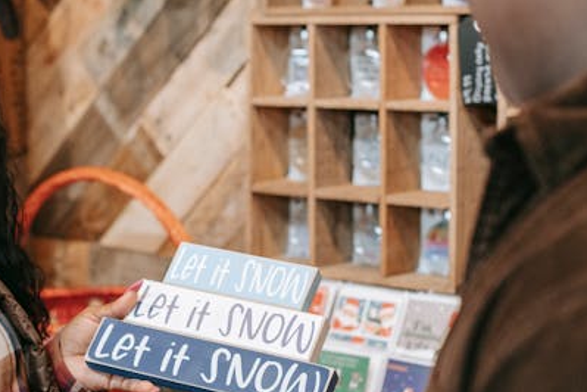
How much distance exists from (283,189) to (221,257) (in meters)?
1.06

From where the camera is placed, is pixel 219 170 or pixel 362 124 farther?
pixel 219 170

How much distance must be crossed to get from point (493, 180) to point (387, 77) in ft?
5.92

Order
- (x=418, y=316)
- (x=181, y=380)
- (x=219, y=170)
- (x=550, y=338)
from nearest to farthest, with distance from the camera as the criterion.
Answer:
(x=550, y=338)
(x=181, y=380)
(x=418, y=316)
(x=219, y=170)

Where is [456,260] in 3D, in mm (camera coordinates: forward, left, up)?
(2564, -329, -129)

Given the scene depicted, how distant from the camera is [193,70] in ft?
10.8

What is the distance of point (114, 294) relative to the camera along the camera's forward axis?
2812 mm

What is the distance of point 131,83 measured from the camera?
3.41 meters

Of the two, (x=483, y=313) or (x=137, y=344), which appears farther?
(x=137, y=344)

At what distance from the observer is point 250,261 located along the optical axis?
1.70m

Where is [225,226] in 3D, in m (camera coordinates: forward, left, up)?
(3.30, 0.18, -0.08)

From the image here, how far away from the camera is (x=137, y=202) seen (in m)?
3.43

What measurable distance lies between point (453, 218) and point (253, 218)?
490 millimetres

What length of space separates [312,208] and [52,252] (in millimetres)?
1144

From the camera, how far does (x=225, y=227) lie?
3.30 m

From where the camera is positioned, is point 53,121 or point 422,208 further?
point 53,121

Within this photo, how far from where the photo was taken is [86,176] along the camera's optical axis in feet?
9.35

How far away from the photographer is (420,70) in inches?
105

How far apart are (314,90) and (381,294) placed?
459 millimetres

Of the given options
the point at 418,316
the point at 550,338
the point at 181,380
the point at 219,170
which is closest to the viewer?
the point at 550,338

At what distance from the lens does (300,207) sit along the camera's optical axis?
9.43 feet

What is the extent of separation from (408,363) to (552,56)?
5.52 ft

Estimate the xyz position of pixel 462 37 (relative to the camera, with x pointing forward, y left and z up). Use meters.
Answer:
(2.47, -0.33, 0.31)
